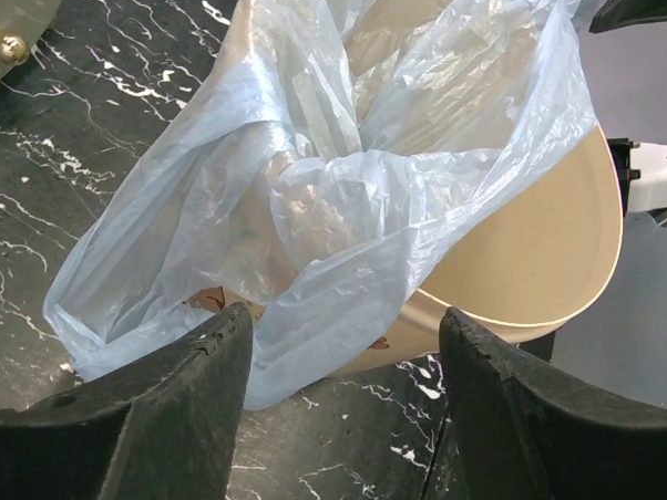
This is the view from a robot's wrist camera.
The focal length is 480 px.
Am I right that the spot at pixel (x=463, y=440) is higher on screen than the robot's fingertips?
No.
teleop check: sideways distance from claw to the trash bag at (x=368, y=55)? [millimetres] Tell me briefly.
Estimate: 13 millimeters right.
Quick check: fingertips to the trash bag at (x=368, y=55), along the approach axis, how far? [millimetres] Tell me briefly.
199 millimeters forward.
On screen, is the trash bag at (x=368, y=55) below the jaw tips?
No.
